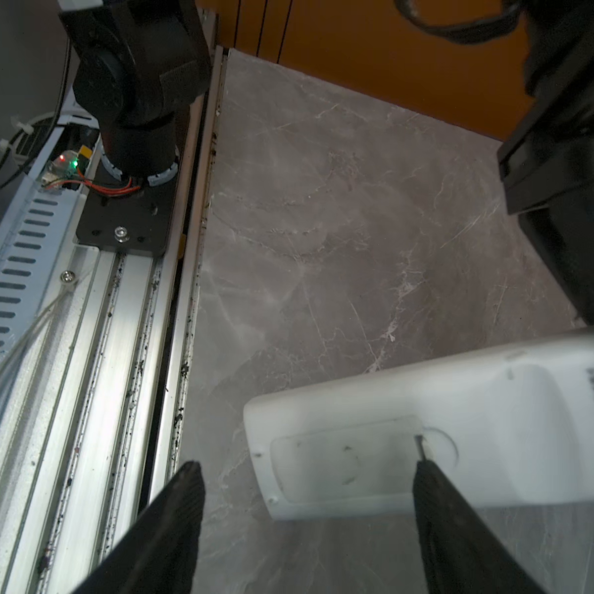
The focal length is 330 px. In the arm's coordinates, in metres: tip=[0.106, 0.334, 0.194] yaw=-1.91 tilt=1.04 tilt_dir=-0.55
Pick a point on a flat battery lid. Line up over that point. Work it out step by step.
Flat battery lid: at (339, 463)
Where the gripper would land: (273, 483)
Gap right in the image: about 0.020 m
Gap up in the image: about 0.006 m
Image right, in the arm's axes = (cos(yaw), sin(yaw)) = (cos(-1.91), sin(-1.91)) = (-0.333, -0.943)
Image up, in the arm's axes = (-sin(yaw), cos(yaw)) = (0.943, -0.333)
Move = gap right * image right + gap up * image up = 0.020 * (-0.333, -0.943) + 0.006 * (0.943, -0.333) = (-0.001, -0.021) m
Goal = tip + move = (0.106, 0.334) + (-0.001, -0.021) = (0.105, 0.313) m
Length of the move = sqrt((-0.001)^2 + (-0.021)^2) = 0.021 m
Lined up before moving (within 0.02 m)? 0.021 >= 0.02, so no
